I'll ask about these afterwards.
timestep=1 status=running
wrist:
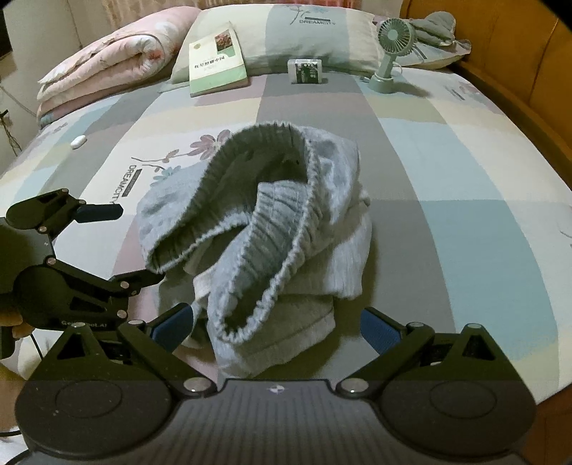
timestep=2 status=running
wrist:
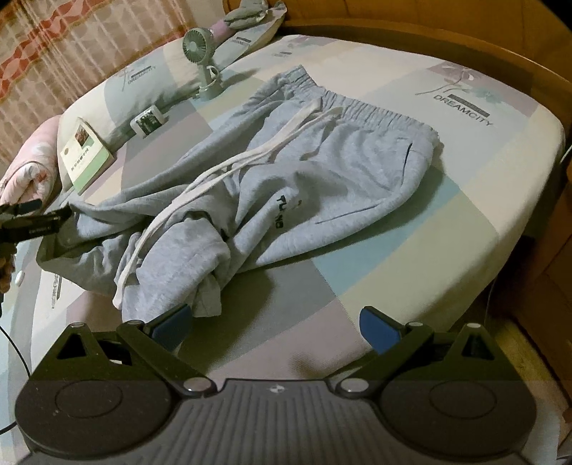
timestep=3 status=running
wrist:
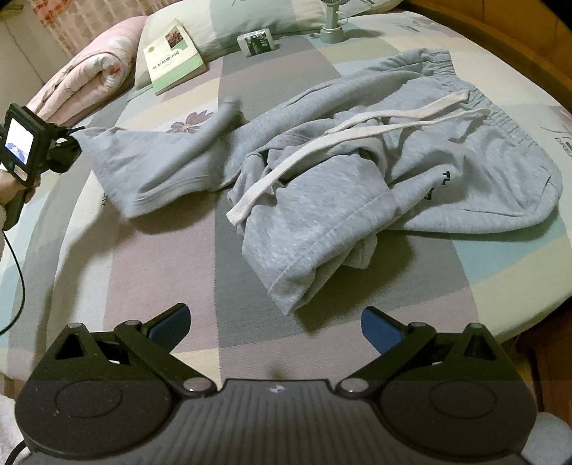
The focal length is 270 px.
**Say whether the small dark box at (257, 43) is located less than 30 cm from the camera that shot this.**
Nope

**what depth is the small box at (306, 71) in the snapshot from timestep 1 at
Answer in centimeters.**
55.2 cm

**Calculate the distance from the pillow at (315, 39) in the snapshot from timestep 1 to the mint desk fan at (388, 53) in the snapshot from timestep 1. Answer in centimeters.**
22.3 cm

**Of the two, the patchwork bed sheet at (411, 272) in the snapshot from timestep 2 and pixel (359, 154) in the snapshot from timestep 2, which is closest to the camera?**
The patchwork bed sheet at (411, 272) in the snapshot from timestep 2

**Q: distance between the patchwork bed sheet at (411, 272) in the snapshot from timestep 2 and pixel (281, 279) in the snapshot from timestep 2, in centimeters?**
11.9 cm

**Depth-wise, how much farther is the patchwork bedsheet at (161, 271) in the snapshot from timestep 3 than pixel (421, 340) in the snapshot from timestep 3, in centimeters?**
21.5 cm

